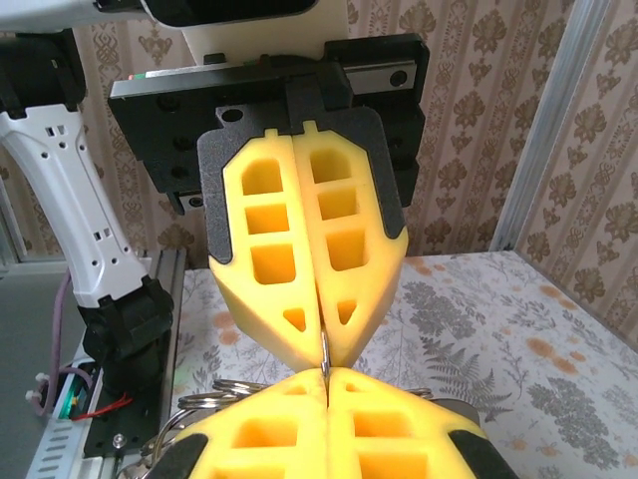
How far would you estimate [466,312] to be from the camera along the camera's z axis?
26.39 inches

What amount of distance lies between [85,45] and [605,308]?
3.214 ft

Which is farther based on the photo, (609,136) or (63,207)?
(609,136)

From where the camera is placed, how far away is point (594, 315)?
715 millimetres

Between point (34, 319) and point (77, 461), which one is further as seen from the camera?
point (34, 319)

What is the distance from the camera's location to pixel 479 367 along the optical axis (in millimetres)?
562

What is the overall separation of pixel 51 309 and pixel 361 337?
0.66 metres

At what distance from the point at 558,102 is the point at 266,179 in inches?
33.76

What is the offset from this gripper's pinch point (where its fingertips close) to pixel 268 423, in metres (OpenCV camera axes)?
(-0.011, -0.002, -0.022)

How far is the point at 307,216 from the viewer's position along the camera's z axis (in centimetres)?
10.1

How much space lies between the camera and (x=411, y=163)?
6.15 inches

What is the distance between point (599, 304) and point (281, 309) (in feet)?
2.74

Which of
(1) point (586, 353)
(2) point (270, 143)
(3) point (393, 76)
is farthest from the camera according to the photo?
(1) point (586, 353)

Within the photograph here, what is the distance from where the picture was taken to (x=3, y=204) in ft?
2.08

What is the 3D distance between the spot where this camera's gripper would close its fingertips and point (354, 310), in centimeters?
1.9

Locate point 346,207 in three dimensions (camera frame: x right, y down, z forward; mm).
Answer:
(7, -9, 107)

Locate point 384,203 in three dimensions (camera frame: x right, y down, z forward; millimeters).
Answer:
(16, -10, 103)

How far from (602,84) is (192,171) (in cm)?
82.9

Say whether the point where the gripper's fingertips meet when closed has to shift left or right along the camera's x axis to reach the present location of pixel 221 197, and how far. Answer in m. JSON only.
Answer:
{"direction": "left", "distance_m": 0.027}

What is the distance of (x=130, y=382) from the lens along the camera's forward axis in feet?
1.47

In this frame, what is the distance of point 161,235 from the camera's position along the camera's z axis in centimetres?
74.2

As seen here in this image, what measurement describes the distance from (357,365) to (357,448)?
0.51 metres

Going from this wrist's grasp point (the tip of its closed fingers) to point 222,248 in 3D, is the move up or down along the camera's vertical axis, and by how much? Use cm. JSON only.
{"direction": "up", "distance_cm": 3.3}

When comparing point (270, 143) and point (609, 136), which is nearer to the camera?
point (270, 143)

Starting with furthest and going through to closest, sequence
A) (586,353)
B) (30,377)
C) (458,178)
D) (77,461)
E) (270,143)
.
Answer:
1. (458,178)
2. (586,353)
3. (30,377)
4. (77,461)
5. (270,143)

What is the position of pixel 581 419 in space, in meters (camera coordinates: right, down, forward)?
(0.337, 0.234, 0.500)

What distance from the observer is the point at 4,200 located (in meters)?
0.64
